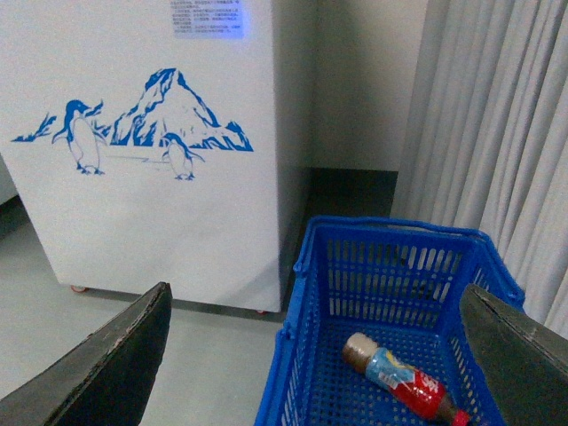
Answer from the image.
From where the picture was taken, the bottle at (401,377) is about 22.8 in away.
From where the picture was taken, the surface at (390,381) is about 23.1 in away.
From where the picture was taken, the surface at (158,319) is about 3.6 in away.
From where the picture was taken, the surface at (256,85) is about 20.1 in away.
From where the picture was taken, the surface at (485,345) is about 3.5 in away.
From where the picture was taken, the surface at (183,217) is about 24.8 in away.
